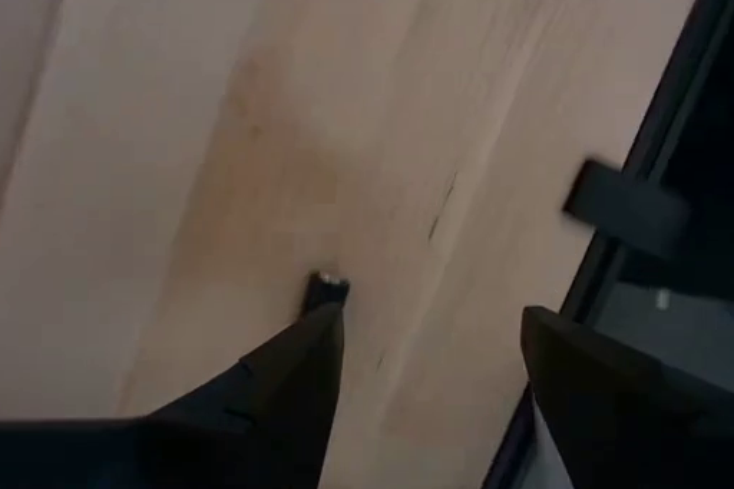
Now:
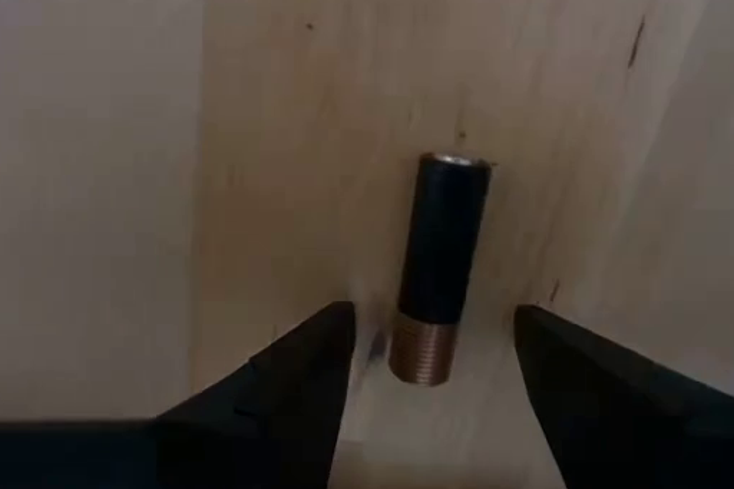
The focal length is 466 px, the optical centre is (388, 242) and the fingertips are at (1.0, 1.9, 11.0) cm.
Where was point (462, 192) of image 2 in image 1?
[331, 298]
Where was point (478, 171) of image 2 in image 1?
[343, 287]
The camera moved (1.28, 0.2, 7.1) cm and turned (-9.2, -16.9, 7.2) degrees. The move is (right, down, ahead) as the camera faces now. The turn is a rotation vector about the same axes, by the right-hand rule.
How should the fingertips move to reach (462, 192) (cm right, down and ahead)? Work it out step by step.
Match in image 1: (331, 298)
Lens distortion: small
With the camera's turn undone = (331, 298) rotated by (9.2, 16.9, -7.2) degrees = (472, 221)
Parallax in y = 221 - 192 = 29 px
Pixels from centre = 221 - 242 = -21 px
Depth = (focal length · move down - pixels from centre · move ahead) / parallax = (466 · 0.2 - (-21) · 7.1) / 29 = (93.2 - (-149.1)) / 29 = 242.3 / 29 = 8.4 cm
Right of the camera = (x - centre x) · depth / focal length = (462 - 388) · 8.4 / 466 = 1.3 cm
Down from the camera = (y - centre y) · depth / focal length = (192 - 242) · 8.4 / 466 = -0.9 cm
Offset = (right, down, depth) - fingertips = (1.3, -0.9, 8.4) - (1.0, 1.9, 11.0) = (0.3, -2.8, -2.6) cm
Between the fingers? no
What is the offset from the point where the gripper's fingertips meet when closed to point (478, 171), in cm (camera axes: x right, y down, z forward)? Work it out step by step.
Match in image 1: (343, 287)
Lens distortion: small
With the camera's turn undone = (343, 287) rotated by (9.2, 16.9, -7.2) degrees = (483, 208)
Parallax in y = 208 - 171 = 37 px
Pixels from centre = 208 - 242 = -34 px
Depth = (focal length · move down - pixels from centre · move ahead) / parallax = (466 · 0.2 - (-34) · 7.1) / 37 = (93.2 - (-241.4)) / 37 = 334.6 / 37 = 9.0 cm
Right of the camera = (x - centre x) · depth / focal length = (478 - 388) · 9.0 / 466 = 1.7 cm
Down from the camera = (y - centre y) · depth / focal length = (171 - 242) · 9.0 / 466 = -1.4 cm
Offset = (right, down, depth) - fingertips = (1.7, -1.4, 9.0) - (1.0, 1.9, 11.0) = (0.7, -3.3, -2.0) cm
Between the fingers? no
